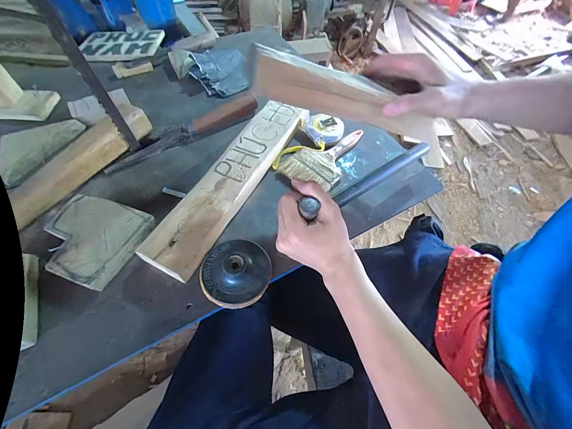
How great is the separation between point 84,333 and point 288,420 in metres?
0.260

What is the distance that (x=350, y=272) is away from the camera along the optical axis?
0.311 metres

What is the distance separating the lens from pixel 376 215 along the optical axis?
16.38 inches

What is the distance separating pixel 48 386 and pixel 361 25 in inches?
89.81

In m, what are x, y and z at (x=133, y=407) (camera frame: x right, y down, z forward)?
(-0.471, 0.596, 0.813)

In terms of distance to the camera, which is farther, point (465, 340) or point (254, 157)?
point (254, 157)

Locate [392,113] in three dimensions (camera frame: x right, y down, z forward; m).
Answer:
(0.125, -0.120, 0.311)

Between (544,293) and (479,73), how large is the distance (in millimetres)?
2472

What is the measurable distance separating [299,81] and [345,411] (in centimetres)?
37.8

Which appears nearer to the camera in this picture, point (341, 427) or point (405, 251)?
point (341, 427)

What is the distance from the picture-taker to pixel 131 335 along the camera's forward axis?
0.305m

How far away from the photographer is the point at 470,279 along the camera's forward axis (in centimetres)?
34.7

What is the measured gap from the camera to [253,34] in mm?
709

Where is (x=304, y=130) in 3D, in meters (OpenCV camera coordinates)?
(0.036, -0.163, 0.509)

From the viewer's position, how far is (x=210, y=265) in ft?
1.130

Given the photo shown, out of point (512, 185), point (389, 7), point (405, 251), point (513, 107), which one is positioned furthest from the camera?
point (389, 7)

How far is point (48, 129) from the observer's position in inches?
17.10

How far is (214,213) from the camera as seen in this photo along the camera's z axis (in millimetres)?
355

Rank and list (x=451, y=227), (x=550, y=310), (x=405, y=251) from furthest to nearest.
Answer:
(x=451, y=227) > (x=405, y=251) > (x=550, y=310)

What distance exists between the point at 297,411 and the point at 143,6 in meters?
0.940

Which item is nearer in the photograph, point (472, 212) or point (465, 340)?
point (465, 340)

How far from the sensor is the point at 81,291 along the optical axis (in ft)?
1.074

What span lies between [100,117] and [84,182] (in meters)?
0.151
